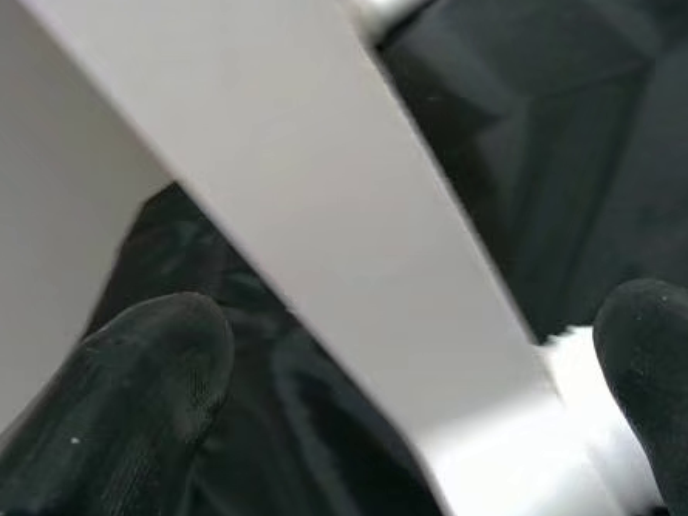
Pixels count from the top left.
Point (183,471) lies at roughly 8.2 cm from the camera.
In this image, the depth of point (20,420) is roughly 6.4 cm.
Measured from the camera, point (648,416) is 8.6 cm away.
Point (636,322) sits 9.0 cm from the camera.
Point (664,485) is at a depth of 8.3 cm.
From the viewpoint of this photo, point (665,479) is 8.2 cm away.
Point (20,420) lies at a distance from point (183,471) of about 2.4 cm.
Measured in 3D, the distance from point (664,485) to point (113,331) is 7.5 cm.
